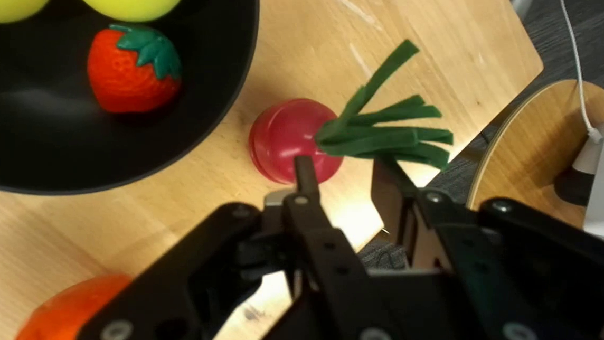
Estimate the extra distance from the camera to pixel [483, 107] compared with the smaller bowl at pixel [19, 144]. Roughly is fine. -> Approximately 11 centimetres.
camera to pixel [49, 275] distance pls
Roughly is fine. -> Approximately 23 centimetres.
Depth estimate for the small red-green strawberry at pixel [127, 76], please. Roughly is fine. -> Approximately 19 centimetres.
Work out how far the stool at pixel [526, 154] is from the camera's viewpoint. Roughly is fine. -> Approximately 51 centimetres.
